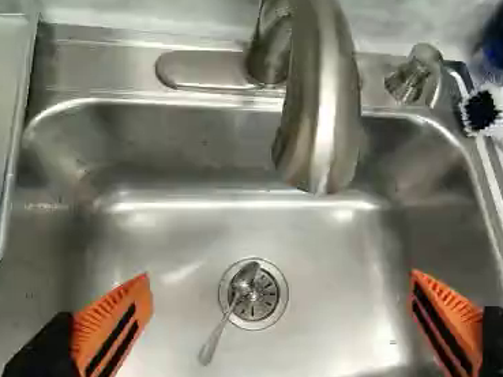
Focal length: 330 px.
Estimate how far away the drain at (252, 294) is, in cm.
52.4
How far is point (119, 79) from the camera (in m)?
0.373
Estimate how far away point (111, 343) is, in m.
0.141
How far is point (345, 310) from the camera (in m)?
0.544
